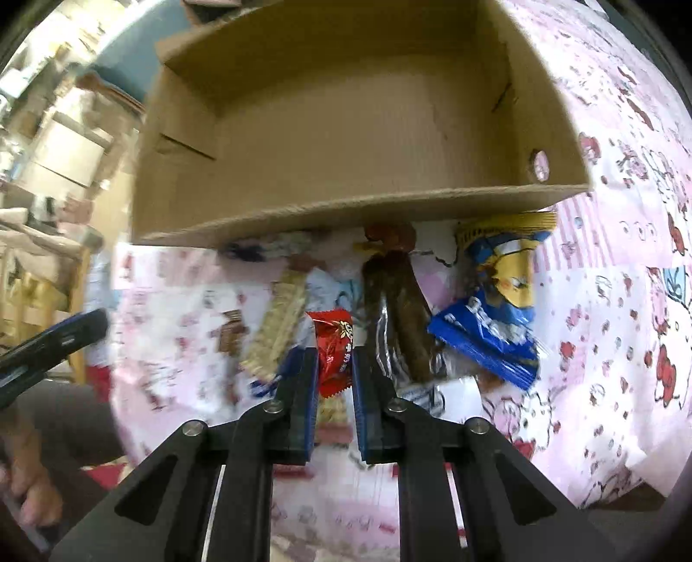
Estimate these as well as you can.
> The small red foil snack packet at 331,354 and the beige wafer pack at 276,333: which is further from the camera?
The beige wafer pack is deeper.
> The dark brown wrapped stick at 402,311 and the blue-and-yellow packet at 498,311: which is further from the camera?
The dark brown wrapped stick is deeper.
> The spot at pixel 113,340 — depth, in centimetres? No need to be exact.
About 26 centimetres.
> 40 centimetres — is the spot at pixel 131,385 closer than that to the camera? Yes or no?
Yes
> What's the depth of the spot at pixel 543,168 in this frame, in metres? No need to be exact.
Its depth is about 0.11 metres.
